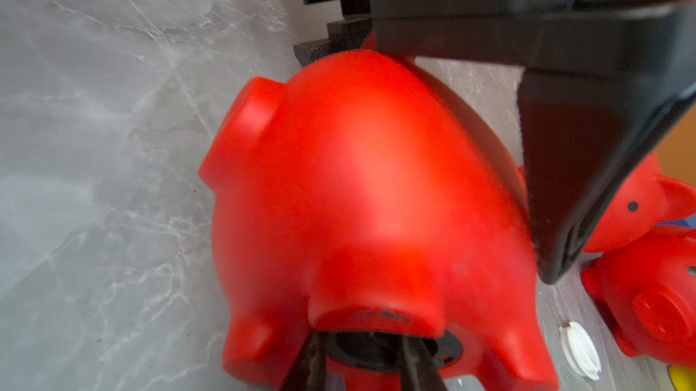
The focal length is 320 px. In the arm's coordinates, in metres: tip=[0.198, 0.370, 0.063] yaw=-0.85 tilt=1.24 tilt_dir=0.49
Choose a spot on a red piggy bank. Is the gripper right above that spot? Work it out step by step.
Red piggy bank: pixel (371, 227)
Where the gripper would land: (365, 347)
Offset right in the picture ≈ -0.020 m
Offset up in the picture ≈ 0.015 m
Picture right, in the arm's axes = (cos(yaw), sin(yaw)) = (cos(-0.85), sin(-0.85)) = (0.660, -0.751)
Picture up, in the arm's axes = (-sin(yaw), cos(yaw)) = (0.751, 0.660)
Move = offset right * picture right + offset up * picture up = -0.020 * (0.660, -0.751) + 0.015 * (0.751, 0.660) = (-0.002, 0.025) m
Target = tip + move = (0.198, 0.370) + (-0.002, 0.025) = (0.196, 0.395) m
Distance to move = sqrt((-0.002)^2 + 0.025^2) = 0.025 m
Lined up (within 0.02 m)? 0.025 >= 0.02, so no
